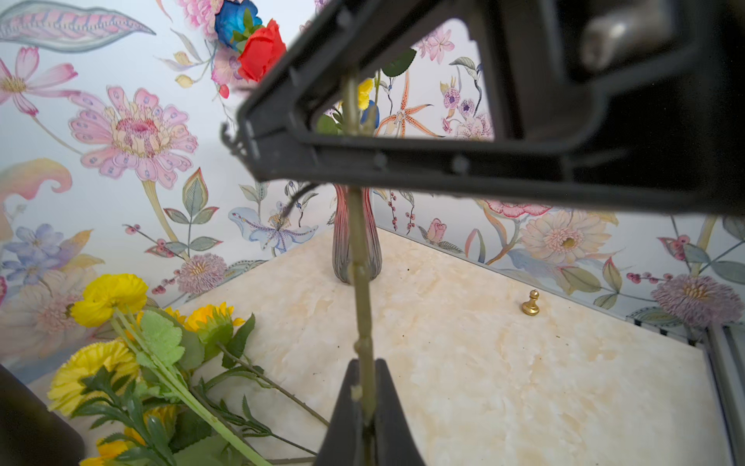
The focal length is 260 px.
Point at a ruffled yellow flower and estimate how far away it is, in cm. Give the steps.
Pixel: (112, 292)
Endpoints: (100, 276), (113, 312)
Apparent size = sqrt((113 - 100)^2 + (312 - 276)^2) = 38 px
True size ≈ 4.6 cm
Depth = focal length * true size / apparent size = 260 * 4.6 / 38 = 31.5 cm
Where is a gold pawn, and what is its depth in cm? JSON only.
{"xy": [531, 309], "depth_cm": 43.7}
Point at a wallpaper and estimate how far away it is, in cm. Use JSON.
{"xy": [653, 269], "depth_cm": 43.9}
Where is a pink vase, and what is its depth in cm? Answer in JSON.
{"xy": [342, 254], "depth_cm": 50.4}
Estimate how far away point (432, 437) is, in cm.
29.3
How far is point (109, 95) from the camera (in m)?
0.377
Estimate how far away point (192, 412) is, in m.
0.304
